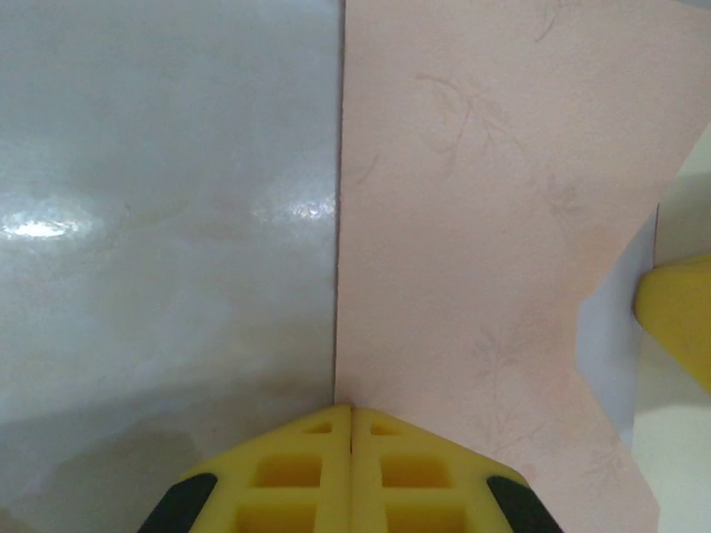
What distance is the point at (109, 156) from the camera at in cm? 6.8
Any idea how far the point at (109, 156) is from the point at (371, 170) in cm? 4.5
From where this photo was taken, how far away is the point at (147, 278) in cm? 7.3
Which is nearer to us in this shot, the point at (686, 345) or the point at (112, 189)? point at (112, 189)
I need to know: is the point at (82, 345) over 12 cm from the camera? No.
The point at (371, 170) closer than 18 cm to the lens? Yes.
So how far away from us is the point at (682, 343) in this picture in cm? 10.4
